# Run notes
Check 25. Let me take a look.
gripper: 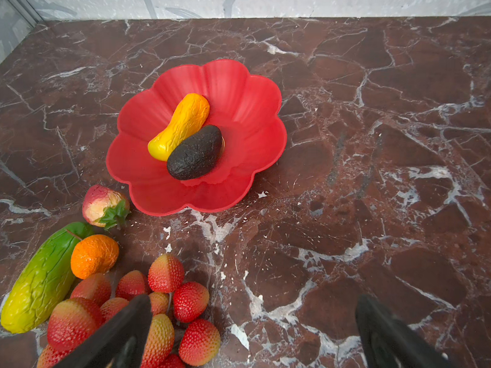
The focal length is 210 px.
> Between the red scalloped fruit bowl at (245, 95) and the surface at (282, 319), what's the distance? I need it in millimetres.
297
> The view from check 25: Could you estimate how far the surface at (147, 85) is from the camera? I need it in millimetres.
422
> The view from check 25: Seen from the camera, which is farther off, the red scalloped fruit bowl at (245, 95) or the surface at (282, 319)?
red scalloped fruit bowl at (245, 95)
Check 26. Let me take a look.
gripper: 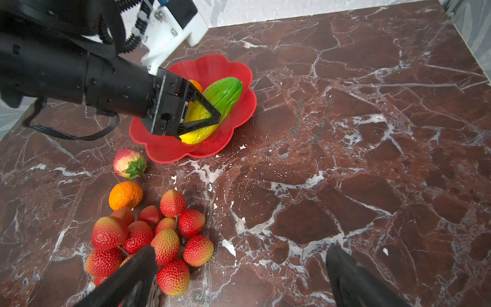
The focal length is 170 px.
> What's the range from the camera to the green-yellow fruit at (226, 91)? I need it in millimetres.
261
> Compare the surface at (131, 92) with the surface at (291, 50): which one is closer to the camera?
surface at (131, 92)
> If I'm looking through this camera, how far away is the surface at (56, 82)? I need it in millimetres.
146
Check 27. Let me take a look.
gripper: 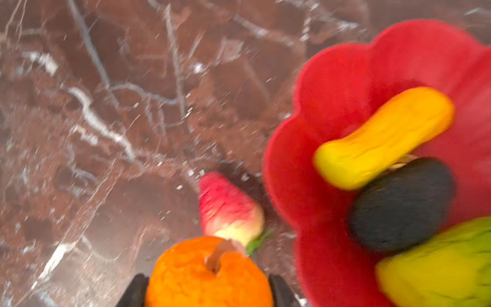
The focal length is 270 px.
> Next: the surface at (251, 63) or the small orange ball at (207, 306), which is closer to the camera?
small orange ball at (207, 306)
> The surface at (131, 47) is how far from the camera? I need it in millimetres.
297
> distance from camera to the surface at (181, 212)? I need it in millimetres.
261
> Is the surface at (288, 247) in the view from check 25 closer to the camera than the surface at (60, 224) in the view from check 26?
Yes
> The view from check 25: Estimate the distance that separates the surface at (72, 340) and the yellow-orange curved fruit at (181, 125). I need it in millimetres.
247
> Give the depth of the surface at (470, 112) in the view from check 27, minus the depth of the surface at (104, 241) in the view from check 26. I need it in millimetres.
74
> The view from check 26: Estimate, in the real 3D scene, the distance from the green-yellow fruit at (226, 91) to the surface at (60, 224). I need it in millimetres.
387
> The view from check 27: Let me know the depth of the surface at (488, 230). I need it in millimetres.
226
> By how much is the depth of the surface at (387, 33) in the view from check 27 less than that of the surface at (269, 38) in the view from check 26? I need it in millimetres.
207
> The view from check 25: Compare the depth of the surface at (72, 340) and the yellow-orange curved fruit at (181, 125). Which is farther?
yellow-orange curved fruit at (181, 125)
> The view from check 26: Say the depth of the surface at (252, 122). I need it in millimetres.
345
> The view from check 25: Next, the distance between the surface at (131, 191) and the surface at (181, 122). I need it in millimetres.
114
